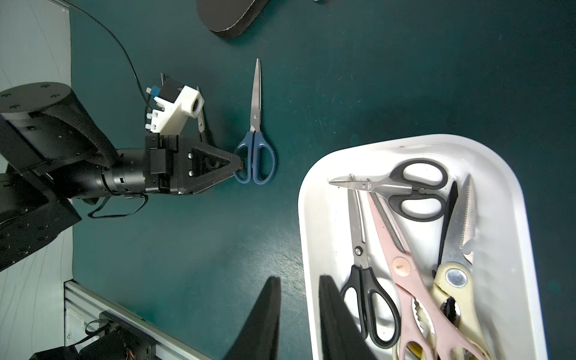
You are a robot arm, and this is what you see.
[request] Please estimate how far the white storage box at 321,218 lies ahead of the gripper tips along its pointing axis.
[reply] 127 millimeters
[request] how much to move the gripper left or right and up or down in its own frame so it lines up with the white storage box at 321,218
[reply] Right: 34 millimeters, then down: 56 millimeters
